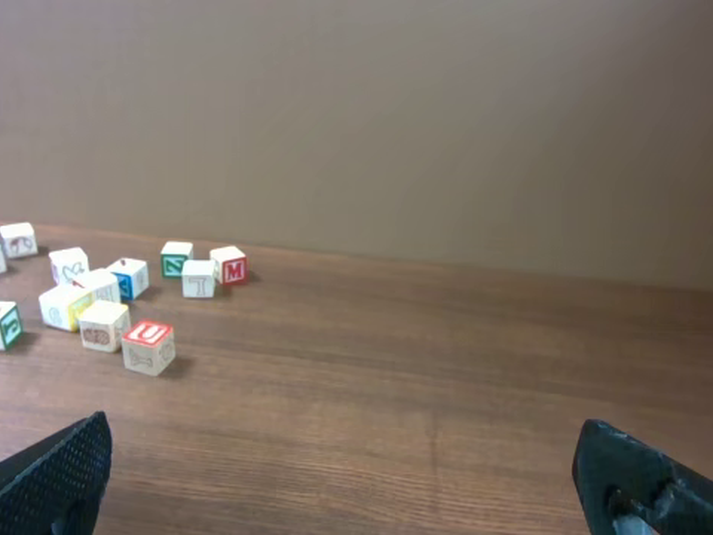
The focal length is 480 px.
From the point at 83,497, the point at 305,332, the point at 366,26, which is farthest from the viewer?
the point at 366,26

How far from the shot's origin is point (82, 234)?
61.3cm

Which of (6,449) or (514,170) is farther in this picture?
(514,170)

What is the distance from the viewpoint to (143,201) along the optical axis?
24.24 inches

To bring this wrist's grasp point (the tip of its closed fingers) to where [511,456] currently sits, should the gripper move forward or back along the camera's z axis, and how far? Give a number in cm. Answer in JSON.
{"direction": "forward", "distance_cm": 25.2}

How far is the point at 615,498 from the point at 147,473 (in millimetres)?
295

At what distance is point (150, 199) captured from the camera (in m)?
0.614

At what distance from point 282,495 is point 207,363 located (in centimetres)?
14.7

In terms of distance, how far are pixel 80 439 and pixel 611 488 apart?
9.3cm

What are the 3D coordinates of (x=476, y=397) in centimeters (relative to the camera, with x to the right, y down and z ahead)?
(9.9, 10.8, 40.3)

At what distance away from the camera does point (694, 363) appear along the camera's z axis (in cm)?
48.8

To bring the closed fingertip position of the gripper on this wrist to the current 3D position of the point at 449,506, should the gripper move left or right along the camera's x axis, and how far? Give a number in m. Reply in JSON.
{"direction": "right", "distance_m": 0.061}

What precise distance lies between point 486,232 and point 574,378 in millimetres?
236

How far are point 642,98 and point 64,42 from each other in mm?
657

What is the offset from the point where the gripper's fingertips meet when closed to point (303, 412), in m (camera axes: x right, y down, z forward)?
(-0.037, 0.076, 0.271)

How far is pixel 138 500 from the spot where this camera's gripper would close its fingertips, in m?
0.250

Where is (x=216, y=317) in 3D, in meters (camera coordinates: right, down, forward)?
(-0.139, 0.049, 0.471)

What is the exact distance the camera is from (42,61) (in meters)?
0.541

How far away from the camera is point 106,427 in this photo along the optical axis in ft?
0.302

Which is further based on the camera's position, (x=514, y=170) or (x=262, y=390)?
(x=514, y=170)

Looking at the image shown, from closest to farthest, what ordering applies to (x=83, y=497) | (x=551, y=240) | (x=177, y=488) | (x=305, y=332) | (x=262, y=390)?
(x=83, y=497), (x=177, y=488), (x=262, y=390), (x=305, y=332), (x=551, y=240)

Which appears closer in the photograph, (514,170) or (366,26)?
(366,26)

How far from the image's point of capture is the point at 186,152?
586 mm

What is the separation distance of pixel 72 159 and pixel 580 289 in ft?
2.170

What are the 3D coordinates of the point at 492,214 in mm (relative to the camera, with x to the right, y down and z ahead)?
(171, -67, 615)

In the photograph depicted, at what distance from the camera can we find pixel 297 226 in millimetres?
628

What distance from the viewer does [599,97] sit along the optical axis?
548mm
